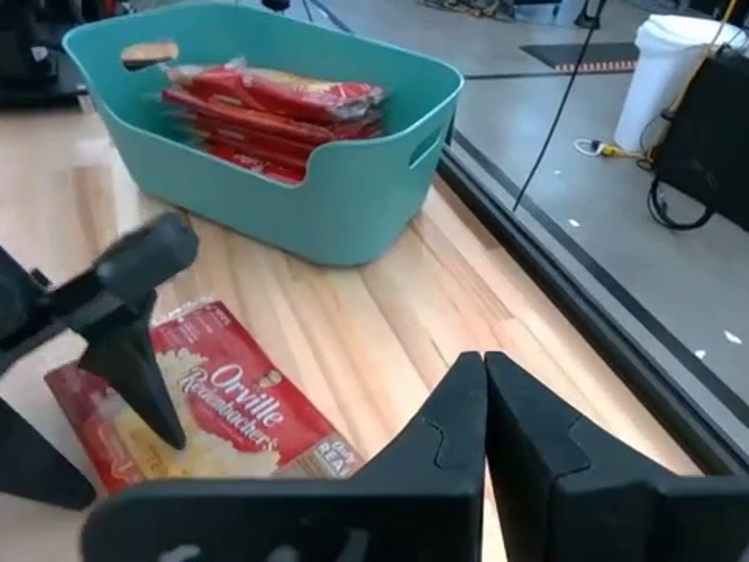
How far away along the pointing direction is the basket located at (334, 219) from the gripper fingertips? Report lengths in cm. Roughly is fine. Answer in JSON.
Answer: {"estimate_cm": 26}
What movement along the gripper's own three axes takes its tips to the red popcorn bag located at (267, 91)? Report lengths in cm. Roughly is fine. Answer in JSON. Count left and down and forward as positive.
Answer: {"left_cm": 15, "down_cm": -6, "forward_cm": 33}
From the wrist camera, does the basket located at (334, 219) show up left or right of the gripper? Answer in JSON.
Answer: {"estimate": "left"}
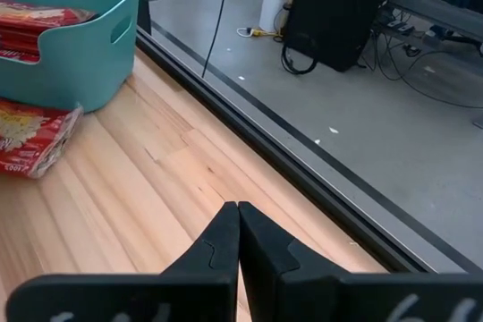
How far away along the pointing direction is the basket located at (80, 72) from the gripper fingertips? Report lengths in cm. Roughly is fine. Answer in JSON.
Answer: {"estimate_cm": 24}
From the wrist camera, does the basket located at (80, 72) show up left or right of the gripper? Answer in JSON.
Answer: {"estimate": "left"}
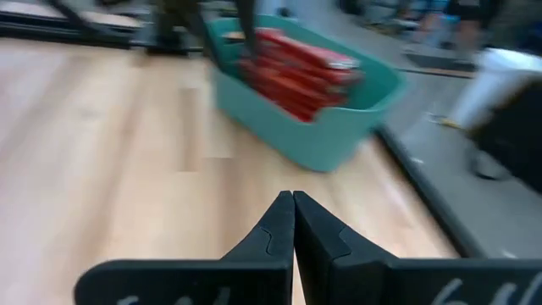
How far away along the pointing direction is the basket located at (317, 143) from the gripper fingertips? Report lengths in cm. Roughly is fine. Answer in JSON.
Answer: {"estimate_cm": 23}
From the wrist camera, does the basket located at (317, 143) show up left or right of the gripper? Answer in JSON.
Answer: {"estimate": "right"}
